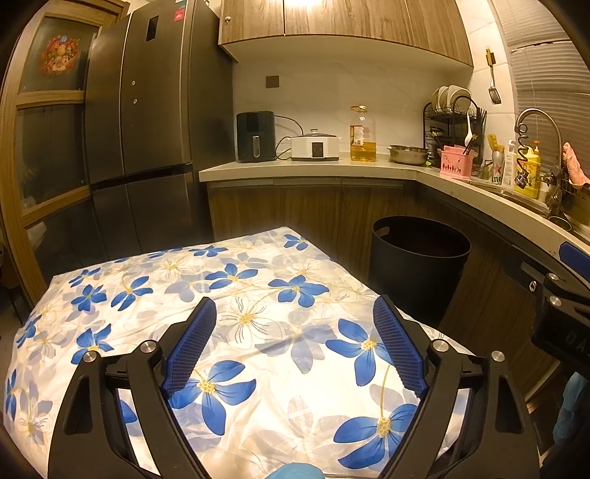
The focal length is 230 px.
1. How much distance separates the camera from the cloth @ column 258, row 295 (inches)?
around 14.0 inches
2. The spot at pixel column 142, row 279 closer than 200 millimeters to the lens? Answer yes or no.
no
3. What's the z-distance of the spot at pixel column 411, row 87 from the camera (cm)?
around 114.3 centimeters
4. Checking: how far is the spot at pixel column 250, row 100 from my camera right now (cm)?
around 127.3 centimeters
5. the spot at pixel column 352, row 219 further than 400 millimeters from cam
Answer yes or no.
yes
